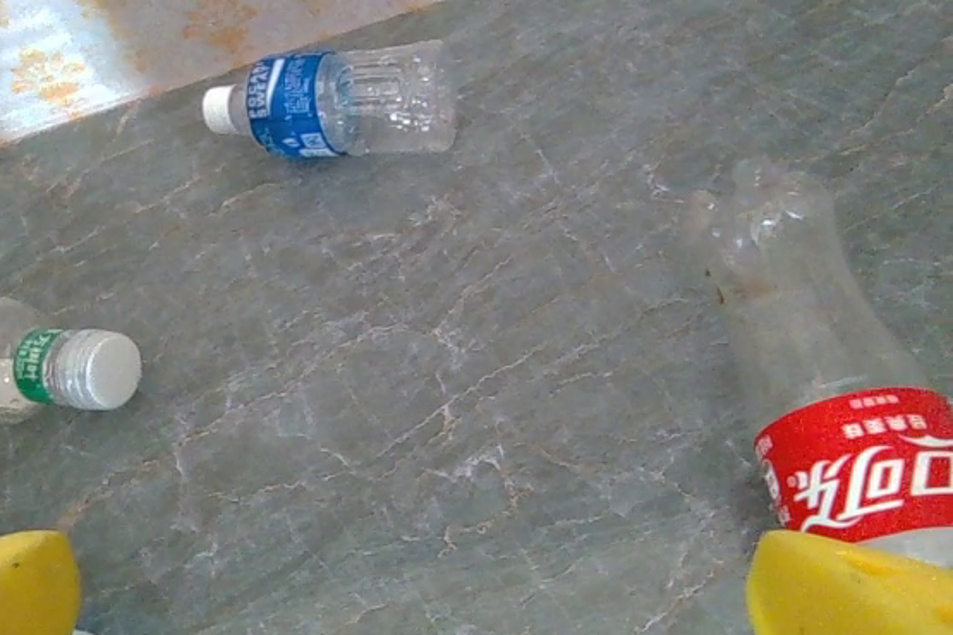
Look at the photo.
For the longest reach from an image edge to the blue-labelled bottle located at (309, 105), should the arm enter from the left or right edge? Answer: right
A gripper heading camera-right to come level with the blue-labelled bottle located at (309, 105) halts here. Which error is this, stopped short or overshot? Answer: overshot
